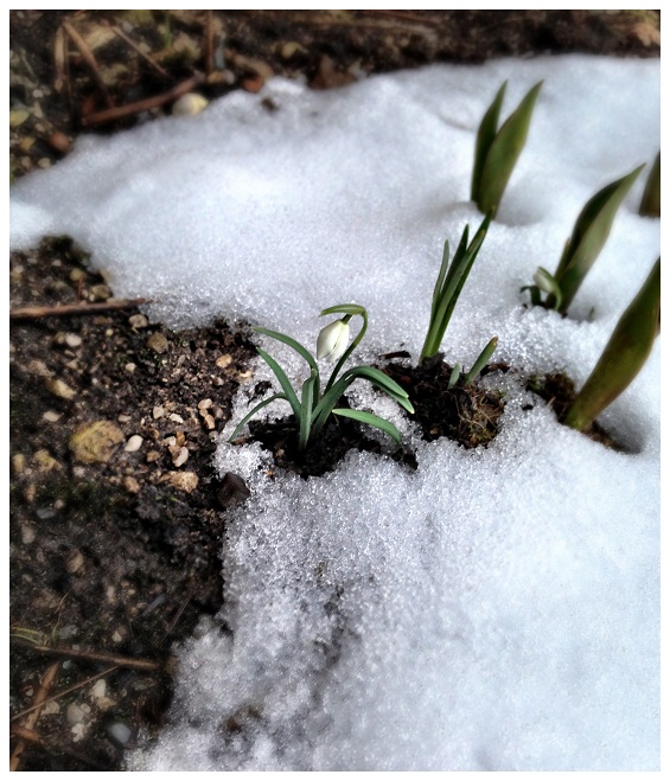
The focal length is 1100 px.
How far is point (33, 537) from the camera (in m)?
0.53
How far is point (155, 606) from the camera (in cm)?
51.9
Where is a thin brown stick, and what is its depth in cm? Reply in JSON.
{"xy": [91, 655], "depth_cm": 51.1}
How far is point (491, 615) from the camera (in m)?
0.51
